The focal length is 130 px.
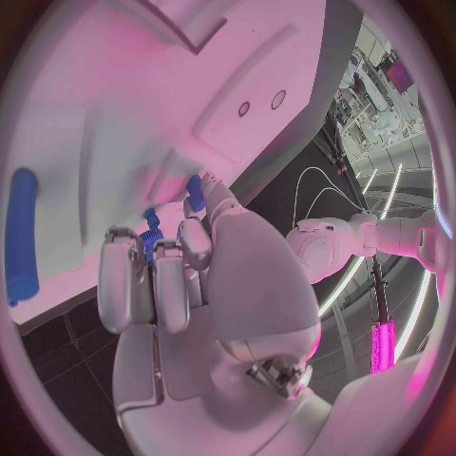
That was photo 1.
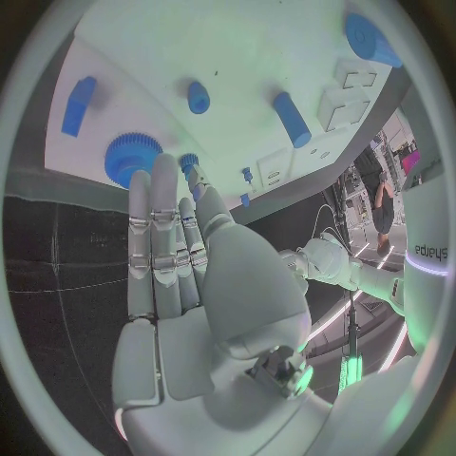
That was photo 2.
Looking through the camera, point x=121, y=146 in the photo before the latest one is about 5.6 cm away.
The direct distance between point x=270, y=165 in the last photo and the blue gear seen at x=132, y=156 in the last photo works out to 19.7 cm.
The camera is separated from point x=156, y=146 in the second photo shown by 10.2 cm.
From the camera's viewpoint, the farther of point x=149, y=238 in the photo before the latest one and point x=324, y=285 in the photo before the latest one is point x=324, y=285 in the photo before the latest one.
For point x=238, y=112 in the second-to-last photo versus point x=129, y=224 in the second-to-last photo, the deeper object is point x=129, y=224 in the second-to-last photo.
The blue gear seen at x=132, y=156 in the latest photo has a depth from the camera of 9.1 cm.
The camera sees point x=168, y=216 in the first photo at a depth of 17.1 cm.
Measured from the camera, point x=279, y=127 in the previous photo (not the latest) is 16.8 cm away.
